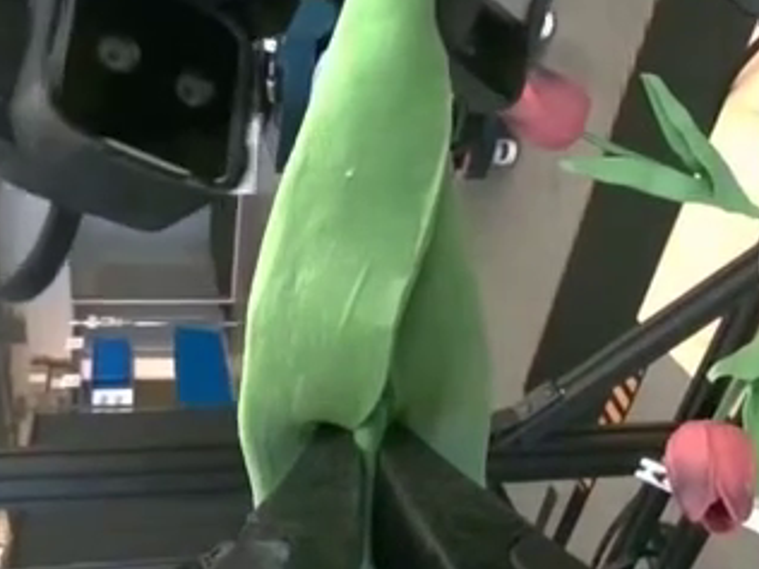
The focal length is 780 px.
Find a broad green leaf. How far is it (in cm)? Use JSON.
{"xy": [635, 171], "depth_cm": 40.2}
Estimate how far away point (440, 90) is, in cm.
9.5
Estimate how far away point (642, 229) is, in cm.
200.8
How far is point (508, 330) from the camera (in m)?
2.82
